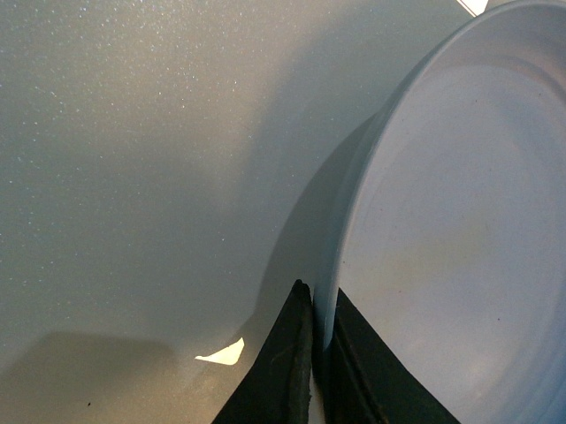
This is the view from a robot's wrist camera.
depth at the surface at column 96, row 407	9.8 centimetres
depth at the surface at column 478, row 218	14.2 centimetres
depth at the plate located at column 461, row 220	13.7 centimetres
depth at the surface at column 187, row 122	10.1 centimetres
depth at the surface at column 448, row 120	12.8 centimetres
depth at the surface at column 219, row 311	10.8 centimetres
